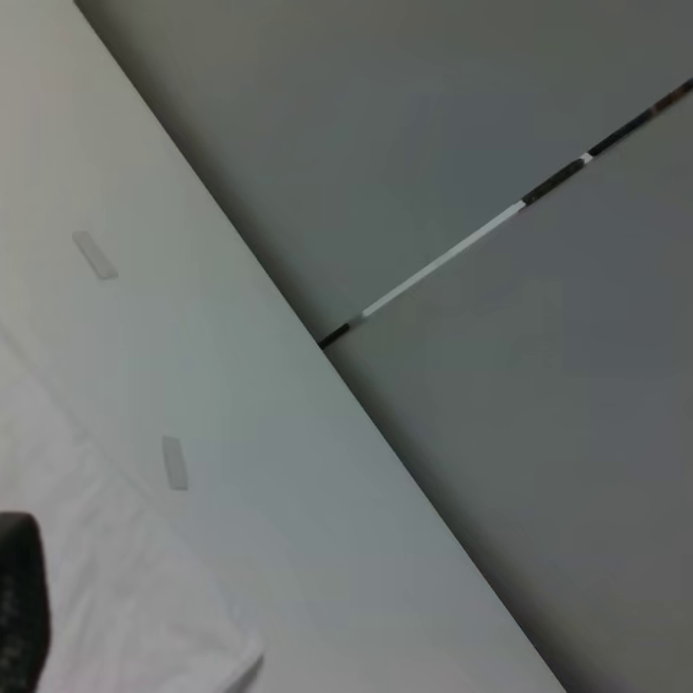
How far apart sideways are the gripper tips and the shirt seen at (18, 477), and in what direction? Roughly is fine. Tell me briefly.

Should be 0.15 metres to the left.

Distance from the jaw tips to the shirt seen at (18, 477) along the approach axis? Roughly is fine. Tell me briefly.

Close to 0.26 metres.

